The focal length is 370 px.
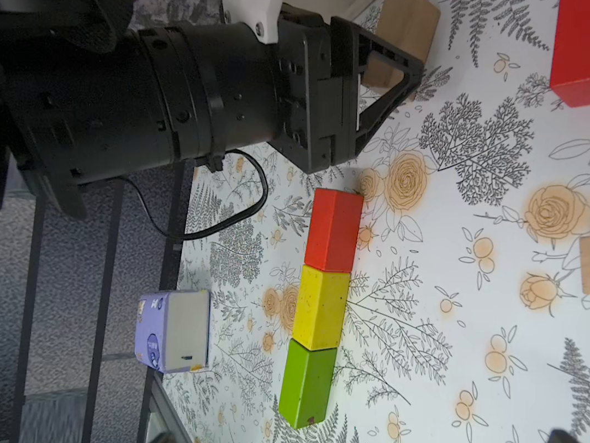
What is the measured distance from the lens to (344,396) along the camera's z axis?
0.294 m

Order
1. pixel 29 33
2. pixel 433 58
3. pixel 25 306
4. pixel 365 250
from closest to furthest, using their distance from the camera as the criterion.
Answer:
pixel 29 33
pixel 433 58
pixel 365 250
pixel 25 306

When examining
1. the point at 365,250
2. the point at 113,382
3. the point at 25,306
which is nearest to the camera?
the point at 365,250

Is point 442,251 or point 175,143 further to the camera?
point 442,251

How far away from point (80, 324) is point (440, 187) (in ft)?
2.087

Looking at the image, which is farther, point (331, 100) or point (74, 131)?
point (331, 100)

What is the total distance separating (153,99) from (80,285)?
1.884 feet

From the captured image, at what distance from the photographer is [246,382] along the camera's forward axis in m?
0.432

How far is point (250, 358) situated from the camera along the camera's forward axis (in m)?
0.432

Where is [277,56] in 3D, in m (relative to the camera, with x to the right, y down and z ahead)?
(-0.007, -0.076, 0.191)

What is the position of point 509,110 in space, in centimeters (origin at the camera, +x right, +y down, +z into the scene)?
(12.5, -6.1, 20.1)

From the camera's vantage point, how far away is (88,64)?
0.542 feet

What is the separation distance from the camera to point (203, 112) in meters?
0.182

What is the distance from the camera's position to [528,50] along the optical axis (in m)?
0.196

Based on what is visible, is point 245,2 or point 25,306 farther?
point 25,306

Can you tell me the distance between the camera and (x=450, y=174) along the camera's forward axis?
9.08 inches

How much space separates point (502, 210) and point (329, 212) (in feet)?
0.425

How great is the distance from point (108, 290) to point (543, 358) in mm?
667

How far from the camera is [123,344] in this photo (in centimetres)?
69.7

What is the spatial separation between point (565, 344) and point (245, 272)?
35.6 centimetres

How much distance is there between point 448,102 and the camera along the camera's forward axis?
238mm

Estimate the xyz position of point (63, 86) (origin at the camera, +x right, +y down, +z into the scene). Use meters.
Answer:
(-0.087, -0.048, 0.162)

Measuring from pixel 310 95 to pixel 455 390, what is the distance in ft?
0.587
